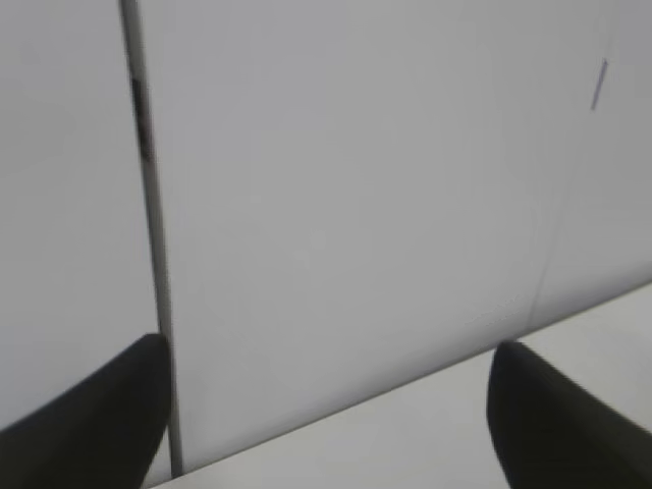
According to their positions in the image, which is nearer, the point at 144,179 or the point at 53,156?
the point at 53,156

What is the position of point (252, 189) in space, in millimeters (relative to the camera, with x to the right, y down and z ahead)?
(-40, -20, 270)

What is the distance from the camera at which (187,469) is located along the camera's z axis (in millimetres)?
356

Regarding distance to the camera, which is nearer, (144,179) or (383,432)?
(144,179)

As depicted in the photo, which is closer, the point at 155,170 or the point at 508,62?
the point at 155,170

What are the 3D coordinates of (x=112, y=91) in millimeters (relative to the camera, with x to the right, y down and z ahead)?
(-90, -57, 212)

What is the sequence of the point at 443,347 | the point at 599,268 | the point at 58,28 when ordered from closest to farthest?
1. the point at 58,28
2. the point at 443,347
3. the point at 599,268

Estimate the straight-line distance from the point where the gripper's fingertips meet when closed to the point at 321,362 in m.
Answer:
0.270

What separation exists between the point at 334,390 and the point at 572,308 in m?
0.335

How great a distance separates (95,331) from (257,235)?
0.097 metres

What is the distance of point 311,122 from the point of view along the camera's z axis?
271mm

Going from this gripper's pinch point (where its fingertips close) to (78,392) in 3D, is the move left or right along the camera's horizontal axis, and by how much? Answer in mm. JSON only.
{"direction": "left", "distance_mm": 45}

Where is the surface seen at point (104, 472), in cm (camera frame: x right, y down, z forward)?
(-3.8, 4.2, 8.7)

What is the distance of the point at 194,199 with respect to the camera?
0.830 ft

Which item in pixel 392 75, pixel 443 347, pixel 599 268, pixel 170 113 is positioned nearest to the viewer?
pixel 170 113

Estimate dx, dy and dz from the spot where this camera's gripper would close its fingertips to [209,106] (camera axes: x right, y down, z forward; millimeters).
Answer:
(-57, -89, 115)

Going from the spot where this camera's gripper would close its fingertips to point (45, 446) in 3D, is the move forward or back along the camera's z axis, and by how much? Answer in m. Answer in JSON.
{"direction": "back", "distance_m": 0.048}

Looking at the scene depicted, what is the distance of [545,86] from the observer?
371 mm

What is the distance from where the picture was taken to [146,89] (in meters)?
0.219

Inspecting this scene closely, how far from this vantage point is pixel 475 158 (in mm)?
366

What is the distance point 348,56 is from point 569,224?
13.11 inches

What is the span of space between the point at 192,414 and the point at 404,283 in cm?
17.9

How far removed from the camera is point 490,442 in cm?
40.3

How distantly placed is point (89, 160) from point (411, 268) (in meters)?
0.244

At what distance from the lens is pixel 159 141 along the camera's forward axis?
231 millimetres

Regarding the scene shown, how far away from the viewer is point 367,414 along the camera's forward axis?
1.368 feet

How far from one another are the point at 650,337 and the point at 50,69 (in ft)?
1.961
